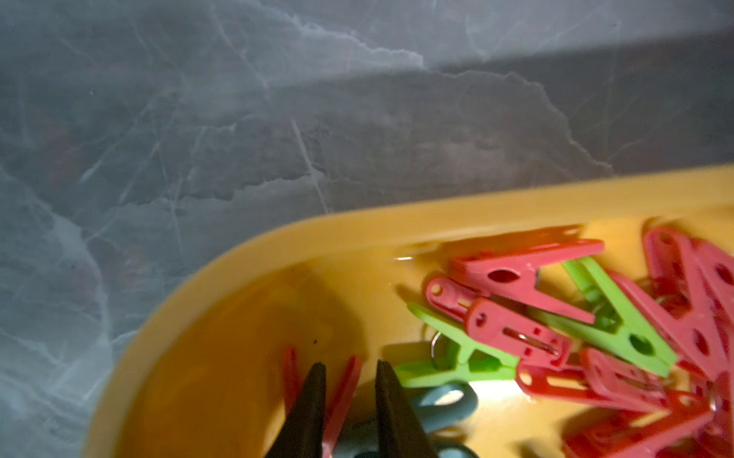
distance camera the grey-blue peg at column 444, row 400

~10.1 centimetres

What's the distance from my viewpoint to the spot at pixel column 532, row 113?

~10.6 centimetres

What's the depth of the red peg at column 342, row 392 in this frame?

~9.6 centimetres

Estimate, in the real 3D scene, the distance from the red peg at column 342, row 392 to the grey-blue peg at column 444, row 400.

~4.1 centimetres

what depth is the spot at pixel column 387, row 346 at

~10.1 centimetres

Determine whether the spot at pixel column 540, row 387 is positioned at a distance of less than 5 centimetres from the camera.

Nope

